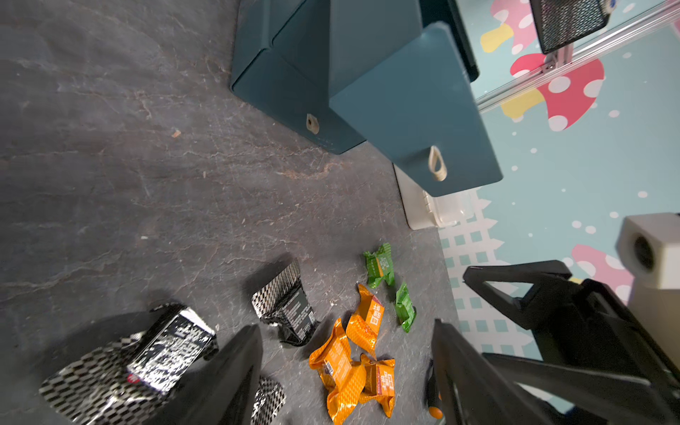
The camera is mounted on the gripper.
**Is the black-silver cookie packet @ (282, 306) beyond where the jaws end up after a 6.5 centimetres advance along their pointing direction? (yes/no)**
Yes.

**teleop check: sideways distance from claw to the black-silver cookie packet @ (282, 306)? Answer in cm. Reply in plain English.**
To line the gripper up with the black-silver cookie packet @ (282, 306), it needs to move 5.9 centimetres to the left.

